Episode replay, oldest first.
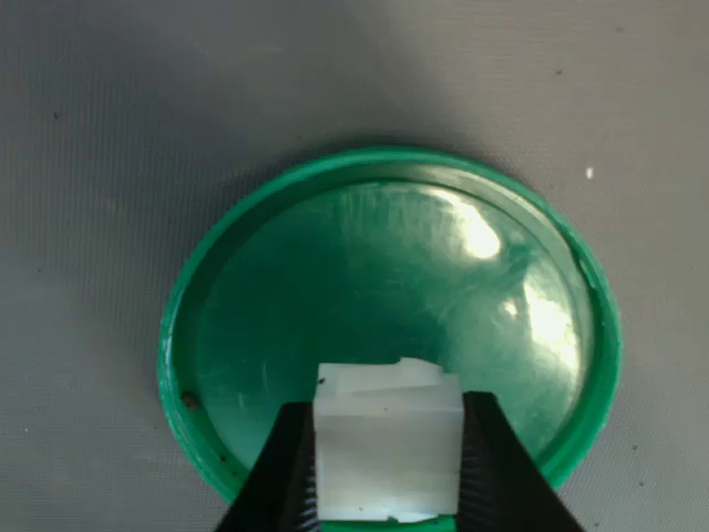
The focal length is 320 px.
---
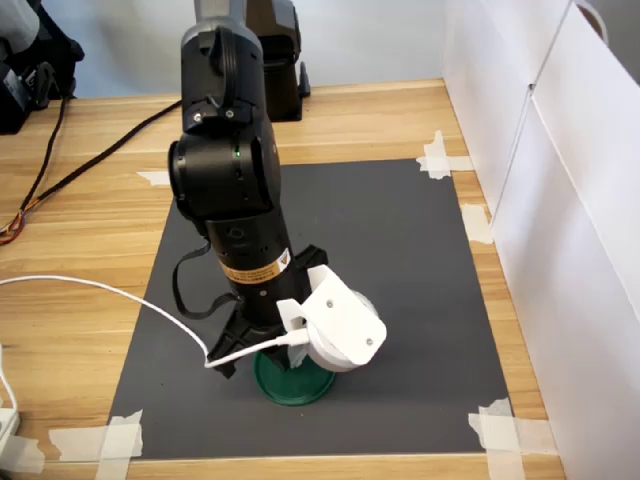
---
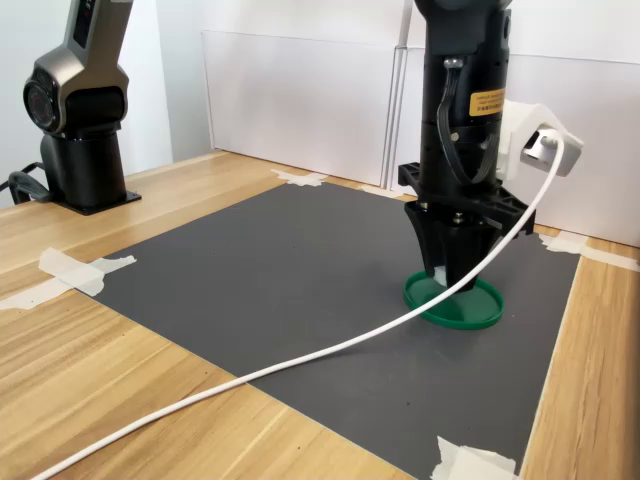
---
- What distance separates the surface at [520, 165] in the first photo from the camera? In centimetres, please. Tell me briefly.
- 11.8 cm.
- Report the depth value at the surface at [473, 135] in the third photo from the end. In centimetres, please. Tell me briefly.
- Roughly 11.8 cm from the viewpoint.
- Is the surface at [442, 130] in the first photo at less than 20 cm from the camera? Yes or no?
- yes
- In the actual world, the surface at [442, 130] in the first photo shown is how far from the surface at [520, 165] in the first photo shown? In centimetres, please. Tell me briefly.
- Just about 4.1 cm.
